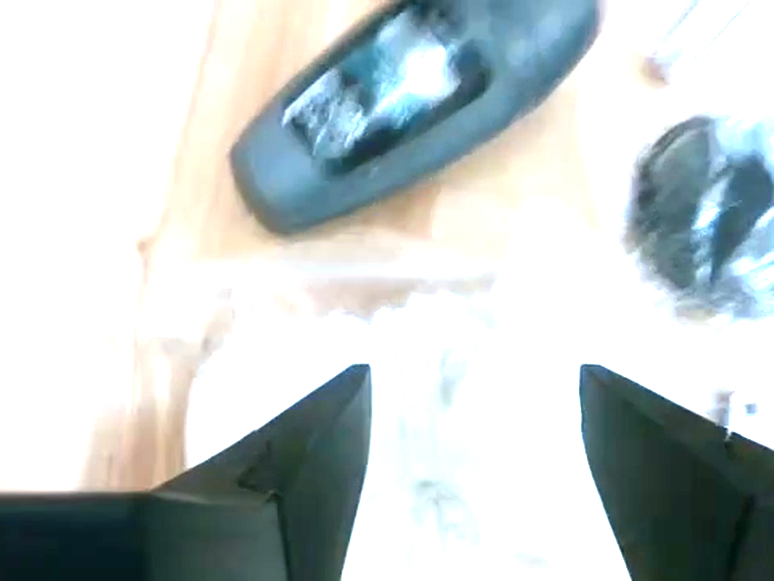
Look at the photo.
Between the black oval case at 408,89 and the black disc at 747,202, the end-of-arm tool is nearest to the black oval case.
